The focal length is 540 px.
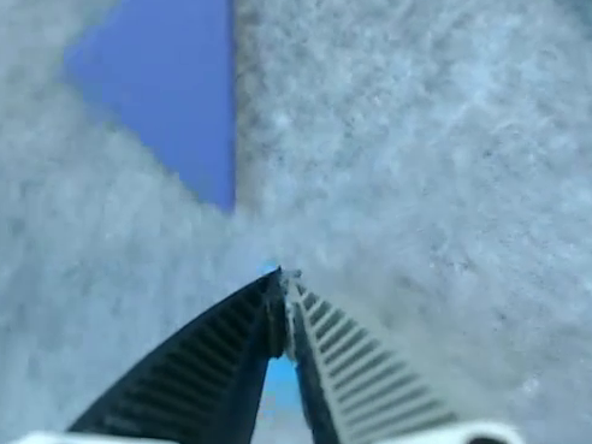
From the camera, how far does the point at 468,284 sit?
14.2 cm

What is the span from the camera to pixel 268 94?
119 millimetres

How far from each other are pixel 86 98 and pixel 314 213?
0.058 meters

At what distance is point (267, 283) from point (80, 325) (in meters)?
0.061

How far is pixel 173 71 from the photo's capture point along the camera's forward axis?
108 millimetres

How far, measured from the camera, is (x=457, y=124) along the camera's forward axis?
121 mm

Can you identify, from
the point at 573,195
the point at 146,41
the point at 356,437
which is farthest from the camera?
the point at 573,195

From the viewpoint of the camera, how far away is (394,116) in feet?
0.396

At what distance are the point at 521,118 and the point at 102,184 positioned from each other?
0.098 meters

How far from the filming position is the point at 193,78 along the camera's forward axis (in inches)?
4.27

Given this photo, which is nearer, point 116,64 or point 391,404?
point 391,404

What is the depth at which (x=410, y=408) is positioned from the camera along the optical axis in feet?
0.277

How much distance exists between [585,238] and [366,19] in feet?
0.255

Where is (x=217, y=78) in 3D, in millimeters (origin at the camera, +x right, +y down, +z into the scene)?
(-16, -29, 108)

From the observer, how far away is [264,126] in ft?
0.402

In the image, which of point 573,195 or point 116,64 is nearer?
point 116,64

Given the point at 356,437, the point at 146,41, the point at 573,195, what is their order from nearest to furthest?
the point at 356,437, the point at 146,41, the point at 573,195

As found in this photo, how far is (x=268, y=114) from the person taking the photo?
121 millimetres

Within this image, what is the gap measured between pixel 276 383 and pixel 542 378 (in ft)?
0.249

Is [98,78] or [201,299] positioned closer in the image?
[98,78]

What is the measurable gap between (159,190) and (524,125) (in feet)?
0.282

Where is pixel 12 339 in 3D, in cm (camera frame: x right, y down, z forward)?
(-7.7, 3.2, 15.3)

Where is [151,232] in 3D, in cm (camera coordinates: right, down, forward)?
(-3.6, 0.3, 13.7)
